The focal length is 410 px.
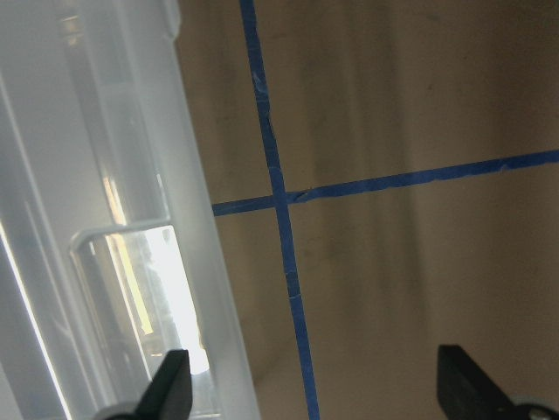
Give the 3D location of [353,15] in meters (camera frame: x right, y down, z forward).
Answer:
(0.051, -0.139, 0.290)

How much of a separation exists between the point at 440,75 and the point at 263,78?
0.429 ft

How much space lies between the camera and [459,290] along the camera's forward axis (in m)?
0.342

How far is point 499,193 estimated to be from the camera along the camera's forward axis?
1.053 feet

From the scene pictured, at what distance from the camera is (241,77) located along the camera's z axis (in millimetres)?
300

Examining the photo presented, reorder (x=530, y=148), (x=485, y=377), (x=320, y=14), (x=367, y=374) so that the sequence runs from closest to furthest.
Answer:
(x=485, y=377) < (x=320, y=14) < (x=530, y=148) < (x=367, y=374)

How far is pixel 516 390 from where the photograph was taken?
0.365m

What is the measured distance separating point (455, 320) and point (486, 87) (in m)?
0.191

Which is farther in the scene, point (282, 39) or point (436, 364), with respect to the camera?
point (436, 364)

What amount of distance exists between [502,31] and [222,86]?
0.207 m

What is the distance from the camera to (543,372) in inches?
14.19

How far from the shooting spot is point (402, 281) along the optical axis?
13.36 inches

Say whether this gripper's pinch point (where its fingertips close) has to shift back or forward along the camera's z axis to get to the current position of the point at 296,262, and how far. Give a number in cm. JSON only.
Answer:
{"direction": "forward", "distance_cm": 17.5}

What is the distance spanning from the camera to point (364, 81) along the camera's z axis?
30.1cm

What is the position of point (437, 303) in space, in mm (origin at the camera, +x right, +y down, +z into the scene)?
(132, 79, 344)

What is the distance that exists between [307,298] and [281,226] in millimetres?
67

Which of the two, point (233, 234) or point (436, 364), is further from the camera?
point (436, 364)

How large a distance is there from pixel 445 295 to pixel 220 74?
25.5cm

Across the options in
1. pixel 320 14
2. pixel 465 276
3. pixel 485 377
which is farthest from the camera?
pixel 465 276

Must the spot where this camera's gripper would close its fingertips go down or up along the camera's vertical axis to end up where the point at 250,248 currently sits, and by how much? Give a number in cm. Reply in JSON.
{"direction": "up", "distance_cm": 2.7}

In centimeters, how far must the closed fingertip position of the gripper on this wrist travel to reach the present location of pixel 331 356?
21.1

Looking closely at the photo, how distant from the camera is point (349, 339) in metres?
0.353

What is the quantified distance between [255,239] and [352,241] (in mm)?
79

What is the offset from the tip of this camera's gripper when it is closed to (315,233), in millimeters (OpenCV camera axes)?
(16, -39, 169)

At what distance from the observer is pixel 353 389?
0.365m

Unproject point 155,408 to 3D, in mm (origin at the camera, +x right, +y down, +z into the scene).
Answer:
(-34, 54, 111)

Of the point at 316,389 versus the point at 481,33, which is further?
the point at 316,389
